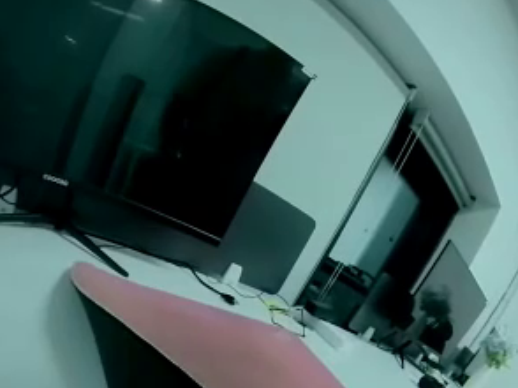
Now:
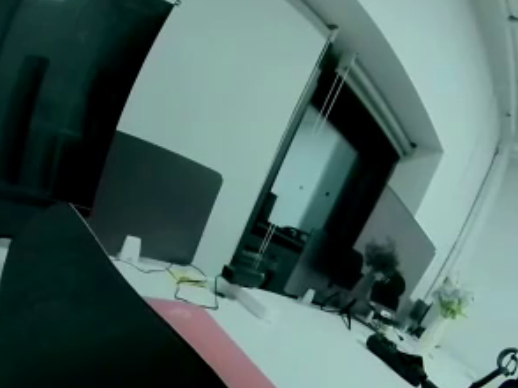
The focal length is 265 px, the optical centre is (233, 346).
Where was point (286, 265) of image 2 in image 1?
[347, 301]
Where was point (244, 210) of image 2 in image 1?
[319, 249]
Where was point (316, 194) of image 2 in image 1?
[375, 237]
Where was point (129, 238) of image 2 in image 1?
[233, 265]
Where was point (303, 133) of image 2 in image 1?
[374, 181]
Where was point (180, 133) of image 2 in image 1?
[275, 175]
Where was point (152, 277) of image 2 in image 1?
[249, 302]
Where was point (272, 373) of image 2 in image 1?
out of view
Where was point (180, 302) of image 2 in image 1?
[277, 327]
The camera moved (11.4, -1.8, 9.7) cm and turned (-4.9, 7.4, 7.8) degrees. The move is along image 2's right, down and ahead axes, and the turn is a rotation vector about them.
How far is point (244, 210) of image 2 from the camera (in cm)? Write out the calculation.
Same point in image 1: (319, 249)
Lens distortion: too large to triangulate
Depth by eye ≈ 92.3 cm
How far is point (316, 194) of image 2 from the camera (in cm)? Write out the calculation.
Same point in image 1: (375, 237)
Lens distortion: too large to triangulate
Depth by eye ≈ 119.0 cm
